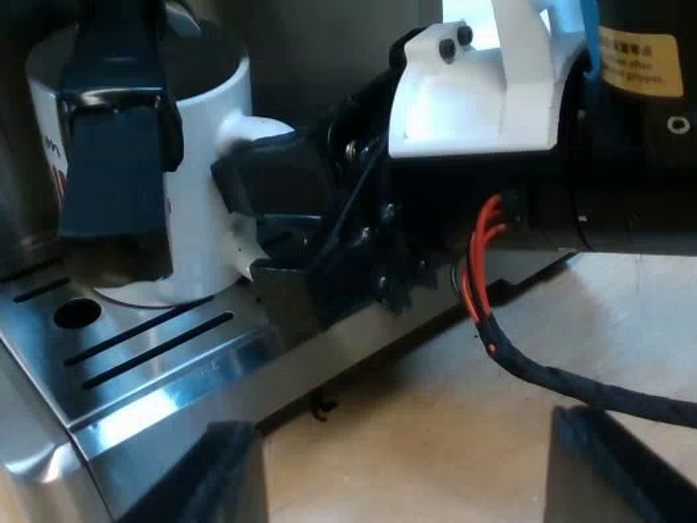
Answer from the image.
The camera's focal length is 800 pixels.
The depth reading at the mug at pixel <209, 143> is 30.3 cm.
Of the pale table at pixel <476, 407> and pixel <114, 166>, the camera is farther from the pale table at pixel <476, 407>.
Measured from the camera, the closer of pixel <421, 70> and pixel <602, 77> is pixel <602, 77>.
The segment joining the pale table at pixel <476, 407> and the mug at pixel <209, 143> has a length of 17.3 cm.
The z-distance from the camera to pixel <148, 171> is 17.3 cm.
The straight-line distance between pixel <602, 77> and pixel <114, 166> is 11.8 cm.
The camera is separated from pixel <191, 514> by 8.8 cm.
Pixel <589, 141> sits 21.0 cm from the camera.
